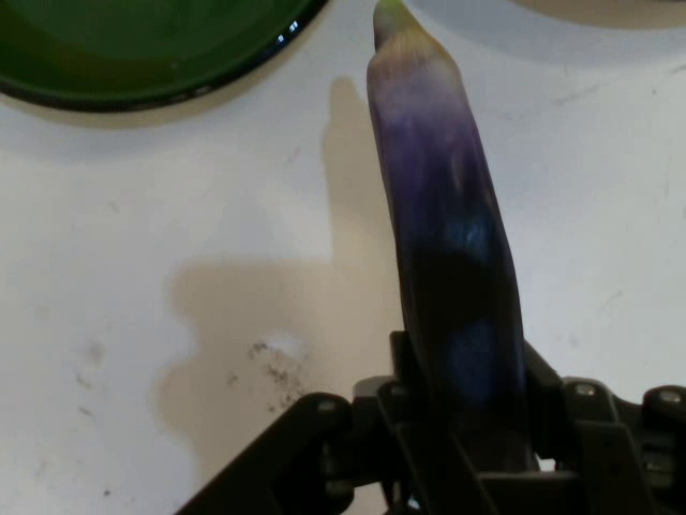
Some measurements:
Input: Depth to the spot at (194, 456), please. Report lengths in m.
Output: Approx. 0.28 meters
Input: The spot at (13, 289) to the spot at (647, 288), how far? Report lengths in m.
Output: Approx. 0.28 meters
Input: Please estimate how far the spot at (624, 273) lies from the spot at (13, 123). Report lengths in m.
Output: Approx. 0.28 meters
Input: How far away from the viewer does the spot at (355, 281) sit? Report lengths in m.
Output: Approx. 0.28 meters
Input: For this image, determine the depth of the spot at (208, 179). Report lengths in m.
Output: Approx. 0.29 meters
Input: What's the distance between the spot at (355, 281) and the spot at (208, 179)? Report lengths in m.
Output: Approx. 0.08 meters
